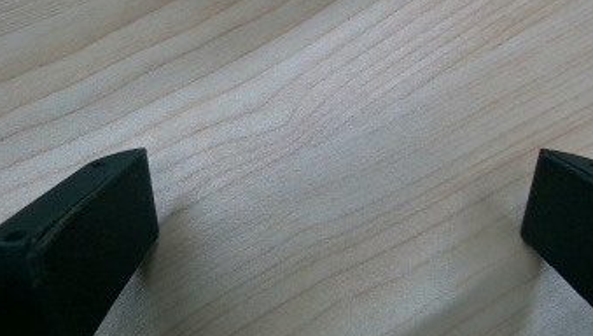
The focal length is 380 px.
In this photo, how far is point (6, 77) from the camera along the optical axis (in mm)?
154

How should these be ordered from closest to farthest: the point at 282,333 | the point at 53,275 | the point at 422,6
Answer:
the point at 53,275, the point at 282,333, the point at 422,6

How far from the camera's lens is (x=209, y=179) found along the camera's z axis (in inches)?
5.27

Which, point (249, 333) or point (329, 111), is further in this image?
point (329, 111)

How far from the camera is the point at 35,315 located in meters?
0.062

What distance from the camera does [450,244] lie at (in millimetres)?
123

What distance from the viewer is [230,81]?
0.497ft

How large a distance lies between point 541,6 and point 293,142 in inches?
5.21

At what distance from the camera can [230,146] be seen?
13.9 cm

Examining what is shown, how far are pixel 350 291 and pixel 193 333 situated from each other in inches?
1.91

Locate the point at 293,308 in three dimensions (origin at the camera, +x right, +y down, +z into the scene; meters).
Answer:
(-0.001, 0.043, 0.116)

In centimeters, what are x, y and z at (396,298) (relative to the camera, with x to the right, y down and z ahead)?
(3.1, 4.0, 11.6)

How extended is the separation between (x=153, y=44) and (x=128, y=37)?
12 millimetres

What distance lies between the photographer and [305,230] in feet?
0.412

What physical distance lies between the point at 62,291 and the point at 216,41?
12.1cm

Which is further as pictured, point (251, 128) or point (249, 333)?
point (251, 128)

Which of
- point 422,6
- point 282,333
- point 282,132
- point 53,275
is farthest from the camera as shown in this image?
point 422,6

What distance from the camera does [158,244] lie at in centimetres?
12.4

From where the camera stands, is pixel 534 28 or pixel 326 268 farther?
pixel 534 28

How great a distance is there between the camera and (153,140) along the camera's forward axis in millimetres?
141

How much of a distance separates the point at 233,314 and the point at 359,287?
0.128 feet

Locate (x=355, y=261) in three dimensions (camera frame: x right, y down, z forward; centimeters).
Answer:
(1.9, 3.0, 12.1)

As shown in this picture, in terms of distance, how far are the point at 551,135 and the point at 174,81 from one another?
147mm
